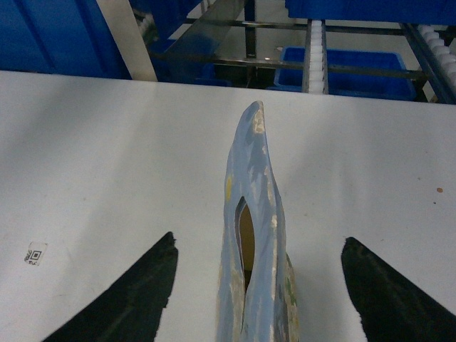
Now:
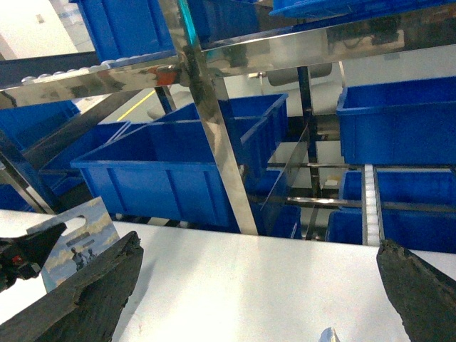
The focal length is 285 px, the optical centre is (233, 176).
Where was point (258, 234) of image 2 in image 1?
[158, 80]
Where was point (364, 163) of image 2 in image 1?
[312, 18]
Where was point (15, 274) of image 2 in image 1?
out of view
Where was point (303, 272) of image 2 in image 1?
[218, 124]
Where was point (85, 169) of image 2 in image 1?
out of view
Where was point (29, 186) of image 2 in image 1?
out of view
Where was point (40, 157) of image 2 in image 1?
out of view
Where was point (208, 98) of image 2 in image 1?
out of view
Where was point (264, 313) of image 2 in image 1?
[152, 177]
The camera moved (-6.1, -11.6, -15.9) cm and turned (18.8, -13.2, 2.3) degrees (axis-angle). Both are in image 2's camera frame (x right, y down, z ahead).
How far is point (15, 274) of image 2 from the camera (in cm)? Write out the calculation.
In image 1: out of view, so can't triangulate
Depth ~ 33.7 cm
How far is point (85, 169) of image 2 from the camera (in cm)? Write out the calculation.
In image 1: out of view, so can't triangulate
Depth ~ 75.7 cm
